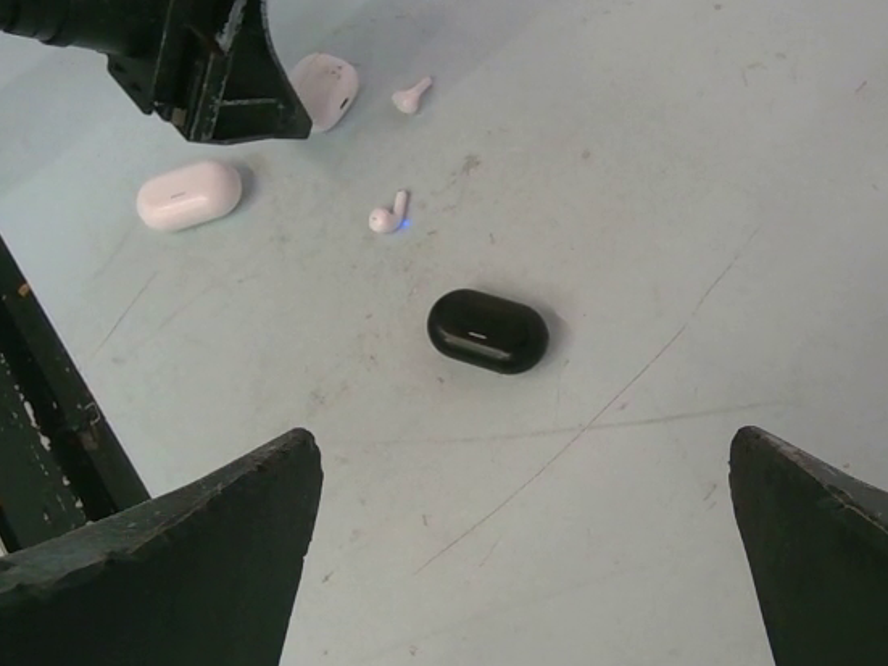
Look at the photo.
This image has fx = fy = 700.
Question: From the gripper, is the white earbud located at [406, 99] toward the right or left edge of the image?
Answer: left

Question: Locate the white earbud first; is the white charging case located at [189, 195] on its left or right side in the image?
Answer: left

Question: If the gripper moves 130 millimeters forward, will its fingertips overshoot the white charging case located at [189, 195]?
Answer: no

